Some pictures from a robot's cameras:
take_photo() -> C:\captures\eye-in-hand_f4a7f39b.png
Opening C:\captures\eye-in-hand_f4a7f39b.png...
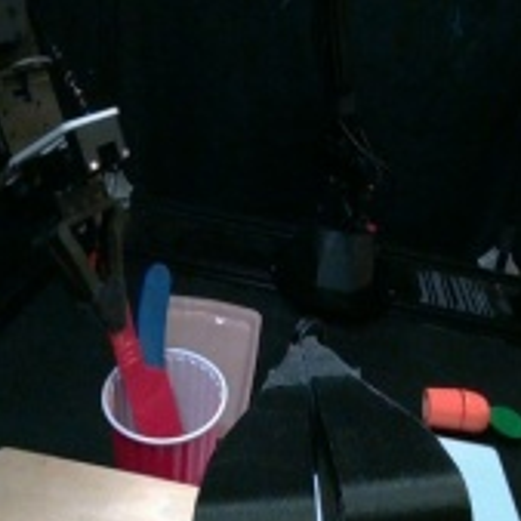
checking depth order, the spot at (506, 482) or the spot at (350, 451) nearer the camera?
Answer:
The spot at (350, 451).
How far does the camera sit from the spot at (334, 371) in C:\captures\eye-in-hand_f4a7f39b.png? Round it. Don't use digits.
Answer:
Twelve centimetres.
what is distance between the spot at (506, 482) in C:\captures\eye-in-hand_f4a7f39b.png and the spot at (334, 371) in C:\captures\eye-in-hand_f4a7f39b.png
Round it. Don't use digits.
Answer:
Forty-five centimetres.
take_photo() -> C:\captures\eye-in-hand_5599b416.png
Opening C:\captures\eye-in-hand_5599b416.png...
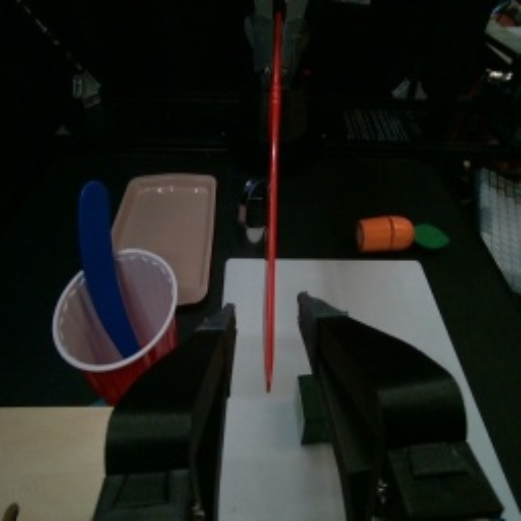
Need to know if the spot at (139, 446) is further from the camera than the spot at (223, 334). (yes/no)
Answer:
No.
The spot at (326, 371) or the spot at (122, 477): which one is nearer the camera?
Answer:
The spot at (122, 477).
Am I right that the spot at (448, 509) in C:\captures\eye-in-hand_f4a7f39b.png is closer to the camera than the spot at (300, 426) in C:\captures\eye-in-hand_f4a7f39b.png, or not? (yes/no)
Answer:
Yes.
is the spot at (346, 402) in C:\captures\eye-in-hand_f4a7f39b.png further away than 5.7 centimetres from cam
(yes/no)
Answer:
Yes.
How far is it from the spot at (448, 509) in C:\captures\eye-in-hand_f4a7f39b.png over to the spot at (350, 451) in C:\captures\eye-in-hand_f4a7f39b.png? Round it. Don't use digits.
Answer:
Two centimetres.
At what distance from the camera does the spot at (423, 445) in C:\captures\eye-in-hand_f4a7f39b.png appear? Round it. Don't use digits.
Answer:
Eight centimetres.
